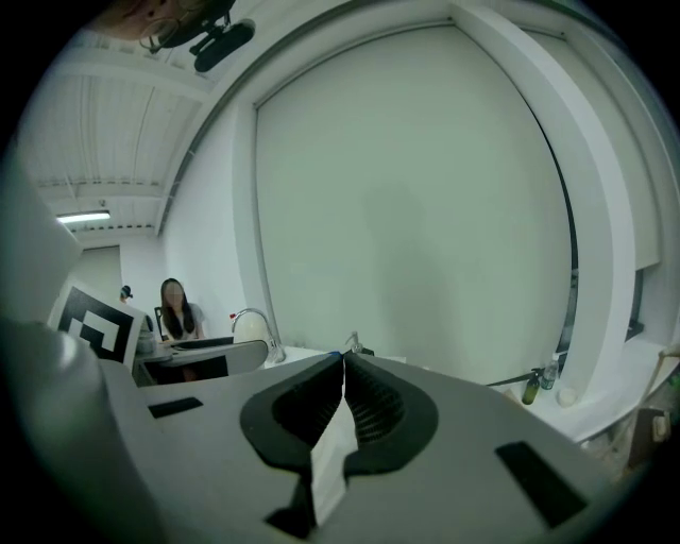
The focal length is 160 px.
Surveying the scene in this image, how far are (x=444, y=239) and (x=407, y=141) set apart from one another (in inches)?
18.01

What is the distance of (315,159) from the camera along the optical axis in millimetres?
750

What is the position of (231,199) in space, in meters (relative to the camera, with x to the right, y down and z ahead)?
(-0.687, -0.455, 0.830)

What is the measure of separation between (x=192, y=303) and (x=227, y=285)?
96.7 cm

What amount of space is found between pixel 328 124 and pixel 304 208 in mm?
498

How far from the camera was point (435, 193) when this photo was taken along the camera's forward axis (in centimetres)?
55.4

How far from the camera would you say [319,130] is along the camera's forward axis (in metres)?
0.72

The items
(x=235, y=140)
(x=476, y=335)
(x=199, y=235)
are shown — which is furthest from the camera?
(x=199, y=235)

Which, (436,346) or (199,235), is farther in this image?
(199,235)

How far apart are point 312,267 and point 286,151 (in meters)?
0.74

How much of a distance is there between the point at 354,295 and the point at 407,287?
244 millimetres

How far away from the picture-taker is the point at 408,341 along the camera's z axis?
0.67 meters

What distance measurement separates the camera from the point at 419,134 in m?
0.53

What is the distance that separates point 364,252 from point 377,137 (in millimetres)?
548

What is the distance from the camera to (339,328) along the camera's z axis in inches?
31.58

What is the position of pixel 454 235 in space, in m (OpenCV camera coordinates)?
(0.439, -0.146, 0.547)

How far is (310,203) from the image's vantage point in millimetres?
790

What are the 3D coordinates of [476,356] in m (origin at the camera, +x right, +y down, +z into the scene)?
(0.601, 0.376, 0.544)

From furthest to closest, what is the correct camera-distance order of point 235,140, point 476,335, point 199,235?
point 199,235, point 235,140, point 476,335

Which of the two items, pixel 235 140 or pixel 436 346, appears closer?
pixel 436 346

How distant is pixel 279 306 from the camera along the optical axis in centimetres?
96.6

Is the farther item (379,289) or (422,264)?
(379,289)

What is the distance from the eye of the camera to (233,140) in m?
0.81
